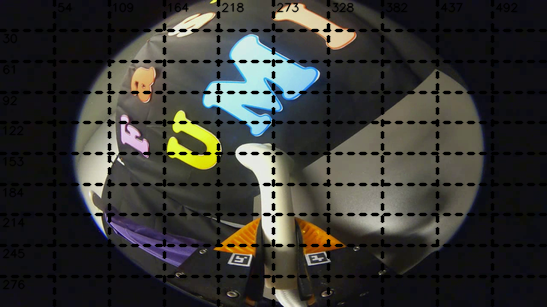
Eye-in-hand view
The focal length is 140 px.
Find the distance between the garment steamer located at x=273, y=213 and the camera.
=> Roughly 11.2 centimeters.
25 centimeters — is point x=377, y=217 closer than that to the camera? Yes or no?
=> yes
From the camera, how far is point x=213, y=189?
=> It's about 70.7 centimeters away.
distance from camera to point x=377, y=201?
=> Looks like 11.1 centimeters.
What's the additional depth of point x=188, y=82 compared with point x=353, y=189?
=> Close to 22.3 centimeters.
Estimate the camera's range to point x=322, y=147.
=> I'd estimate 53.7 centimeters.
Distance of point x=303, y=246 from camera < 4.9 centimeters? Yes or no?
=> no
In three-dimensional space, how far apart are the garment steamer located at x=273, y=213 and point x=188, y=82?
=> Estimated: 56.2 centimeters.
